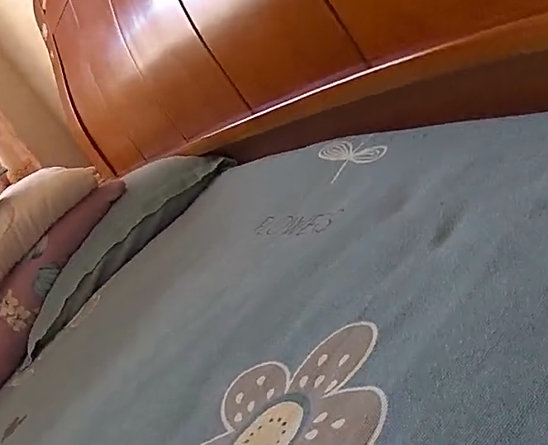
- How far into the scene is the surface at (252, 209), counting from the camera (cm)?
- 66.2 cm
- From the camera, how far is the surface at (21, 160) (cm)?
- 214.8 cm
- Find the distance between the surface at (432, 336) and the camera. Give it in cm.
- 27.9 cm
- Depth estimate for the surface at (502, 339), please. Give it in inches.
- 9.7 in
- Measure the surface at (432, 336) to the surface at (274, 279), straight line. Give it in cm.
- 19.9 cm
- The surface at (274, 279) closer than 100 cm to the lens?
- Yes
